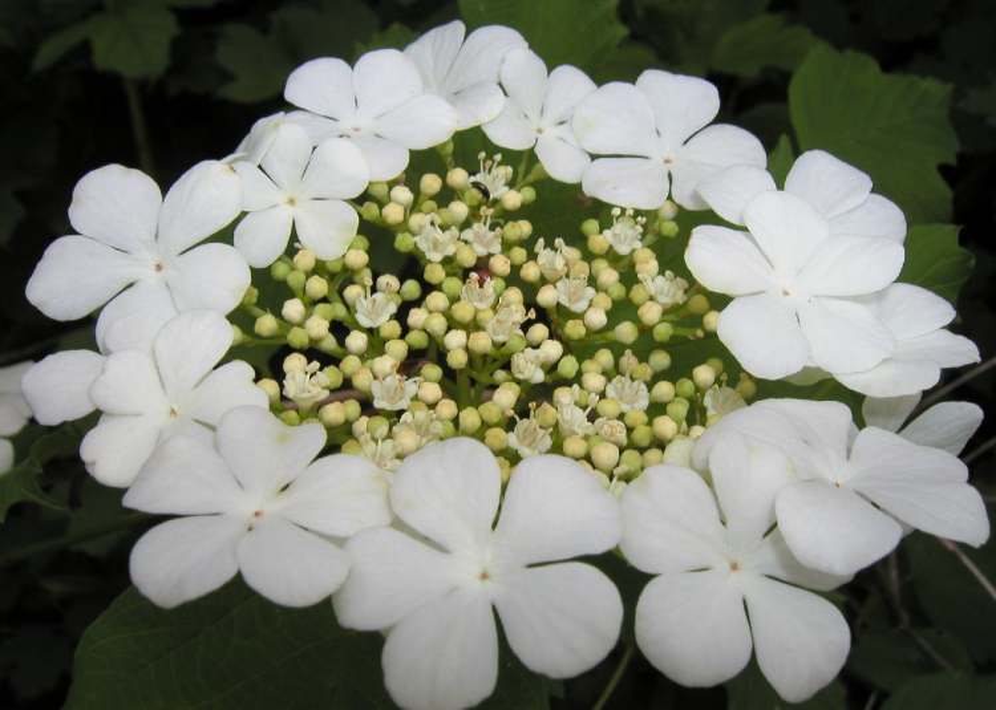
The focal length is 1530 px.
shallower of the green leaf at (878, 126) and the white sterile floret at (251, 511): the white sterile floret
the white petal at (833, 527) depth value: 116 mm
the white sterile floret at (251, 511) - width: 20 mm
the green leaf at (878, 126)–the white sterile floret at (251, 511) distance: 86 mm
